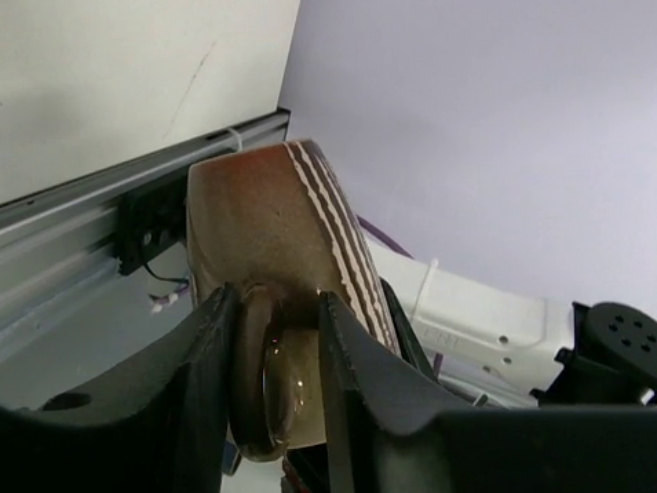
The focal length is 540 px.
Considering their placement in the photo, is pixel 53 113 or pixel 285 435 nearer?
pixel 285 435

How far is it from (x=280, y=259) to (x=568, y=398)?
0.334 m

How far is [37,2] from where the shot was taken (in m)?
0.253

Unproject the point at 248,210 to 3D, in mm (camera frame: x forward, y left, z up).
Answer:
(156, 23, 11)

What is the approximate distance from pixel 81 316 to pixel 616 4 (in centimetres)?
62.2

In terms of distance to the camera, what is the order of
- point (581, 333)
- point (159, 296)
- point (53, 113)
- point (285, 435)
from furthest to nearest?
point (159, 296) → point (581, 333) → point (53, 113) → point (285, 435)

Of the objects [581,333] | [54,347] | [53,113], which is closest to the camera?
[53,113]

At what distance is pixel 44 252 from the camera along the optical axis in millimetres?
324

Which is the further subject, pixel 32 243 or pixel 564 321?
pixel 564 321

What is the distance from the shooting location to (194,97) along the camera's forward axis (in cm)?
45.1

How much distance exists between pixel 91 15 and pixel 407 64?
44.9cm

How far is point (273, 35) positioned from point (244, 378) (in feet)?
1.713

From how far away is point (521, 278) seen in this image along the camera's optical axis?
2.402 ft

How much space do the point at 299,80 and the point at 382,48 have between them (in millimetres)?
115

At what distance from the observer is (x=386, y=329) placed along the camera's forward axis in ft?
0.544

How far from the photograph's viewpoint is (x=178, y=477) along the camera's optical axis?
75mm

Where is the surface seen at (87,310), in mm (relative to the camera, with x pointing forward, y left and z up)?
(393, 180, -48)

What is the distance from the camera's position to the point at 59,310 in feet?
1.170

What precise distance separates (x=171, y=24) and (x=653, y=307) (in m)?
0.664

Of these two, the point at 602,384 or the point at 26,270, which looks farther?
the point at 602,384

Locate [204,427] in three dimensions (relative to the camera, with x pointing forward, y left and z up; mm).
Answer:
(95, 22, -32)

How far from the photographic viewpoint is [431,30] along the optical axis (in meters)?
0.646

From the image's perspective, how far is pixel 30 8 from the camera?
250 mm
